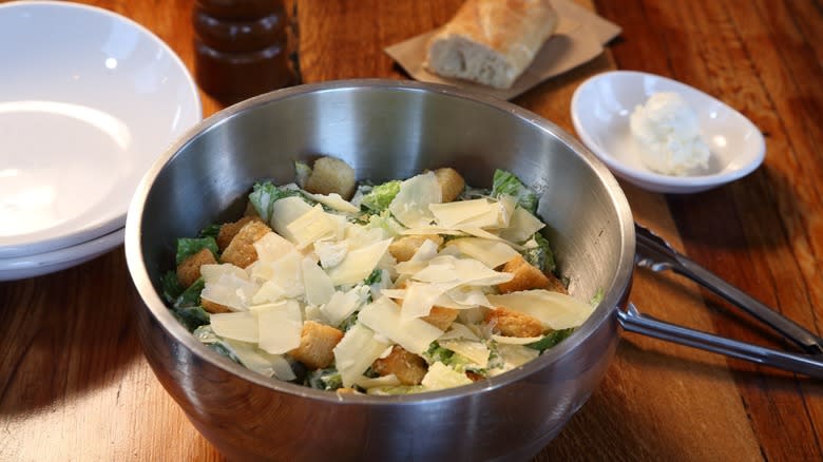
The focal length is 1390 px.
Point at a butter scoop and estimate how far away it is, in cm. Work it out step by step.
Pixel: (669, 135)
Edges: (648, 99), (691, 172)
Span in pixels = √((691 - 648)² + (172 - 99)²) = 85 px
Actual span ≈ 5.0 cm
Depth = focal length × actual span / span in pixels = 1390 × 5.0 / 85 = 81.8 cm
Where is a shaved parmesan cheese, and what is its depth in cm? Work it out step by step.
Pixel: (546, 307)
Edges: (487, 295), (589, 314)
Span in pixels = √((589 - 487)² + (314 - 295)²) = 104 px
Actual span ≈ 4.6 cm
Depth = focal length × actual span / span in pixels = 1390 × 4.6 / 104 = 61.5 cm
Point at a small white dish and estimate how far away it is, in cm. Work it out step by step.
Pixel: (620, 149)
Edges: (572, 104), (762, 159)
Span in pixels = √((762 - 572)² + (159 - 104)²) = 198 px
Actual span ≈ 12.3 cm
Depth = focal length × actual span / span in pixels = 1390 × 12.3 / 198 = 86.3 cm
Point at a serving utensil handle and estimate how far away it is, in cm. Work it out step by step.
Pixel: (721, 287)
Edges: (634, 230), (822, 348)
Span in pixels = √((822 - 634)² + (348 - 230)²) = 222 px
Actual span ≈ 11.8 cm
Depth = focal length × actual span / span in pixels = 1390 × 11.8 / 222 = 73.9 cm
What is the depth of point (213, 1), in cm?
81.6
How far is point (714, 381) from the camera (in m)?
0.70
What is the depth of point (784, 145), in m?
0.89
